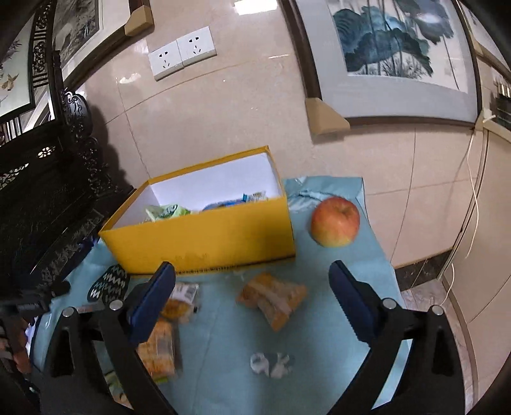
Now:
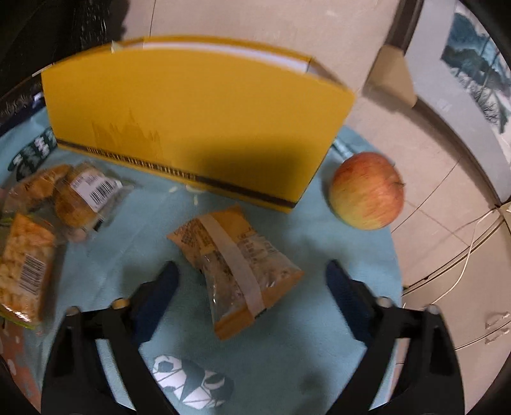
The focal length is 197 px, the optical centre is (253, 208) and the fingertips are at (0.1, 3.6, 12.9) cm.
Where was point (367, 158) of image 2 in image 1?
[320, 206]
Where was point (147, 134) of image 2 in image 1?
[200, 255]
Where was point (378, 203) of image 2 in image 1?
[337, 230]
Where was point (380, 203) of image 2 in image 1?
[338, 229]
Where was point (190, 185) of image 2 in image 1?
[235, 270]
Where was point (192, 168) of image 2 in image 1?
[231, 261]
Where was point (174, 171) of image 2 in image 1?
[223, 267]
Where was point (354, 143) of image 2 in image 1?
[325, 186]
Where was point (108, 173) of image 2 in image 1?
[185, 283]
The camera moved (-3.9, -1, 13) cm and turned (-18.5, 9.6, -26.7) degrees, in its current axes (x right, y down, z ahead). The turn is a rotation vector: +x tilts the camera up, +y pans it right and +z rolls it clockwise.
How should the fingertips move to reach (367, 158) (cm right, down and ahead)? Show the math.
Match in image 1: (320, 206)
Lens distortion: too large to triangulate
Depth ≈ 15.3 cm
Right of the camera ≈ 10.4 cm
Down from the camera ≈ -4.6 cm
From the fingertips = (right, down, depth) - fingertips = (10.4, -4.6, 15.3) - (0.1, 3.6, 12.9) = (10.3, -8.2, 2.4) cm
Between the fingers? no
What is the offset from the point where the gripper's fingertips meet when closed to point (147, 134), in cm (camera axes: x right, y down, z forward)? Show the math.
Match in image 1: (200, 255)
Lens distortion: too large to triangulate
Depth ≈ 13.6 cm
Right of the camera ≈ -8.6 cm
Down from the camera ≈ -6.1 cm
From the fingertips = (right, down, depth) - fingertips = (-8.6, -6.1, 13.6) - (0.1, 3.6, 12.9) = (-8.7, -9.7, 0.7) cm
Between the fingers? no
